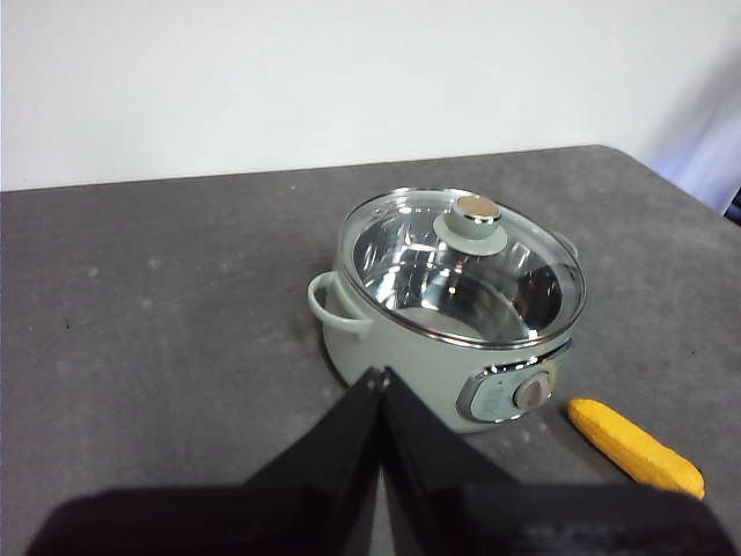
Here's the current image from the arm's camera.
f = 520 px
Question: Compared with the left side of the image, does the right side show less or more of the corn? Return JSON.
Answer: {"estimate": "more"}

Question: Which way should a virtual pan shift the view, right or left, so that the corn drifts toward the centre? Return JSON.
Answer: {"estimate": "right"}

